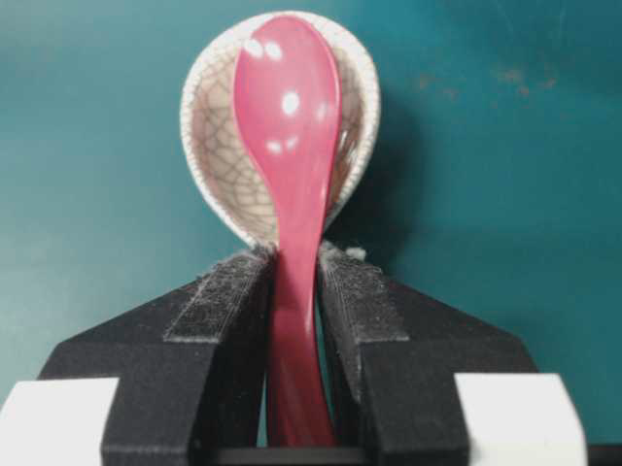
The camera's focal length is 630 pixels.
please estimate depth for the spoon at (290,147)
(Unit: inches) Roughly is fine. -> about 7 in
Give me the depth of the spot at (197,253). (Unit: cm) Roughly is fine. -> about 20 cm
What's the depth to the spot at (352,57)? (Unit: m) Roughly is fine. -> about 0.20 m
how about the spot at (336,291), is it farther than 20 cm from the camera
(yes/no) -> no
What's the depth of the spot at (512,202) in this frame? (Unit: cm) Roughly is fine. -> about 20 cm
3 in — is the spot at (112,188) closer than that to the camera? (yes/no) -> no
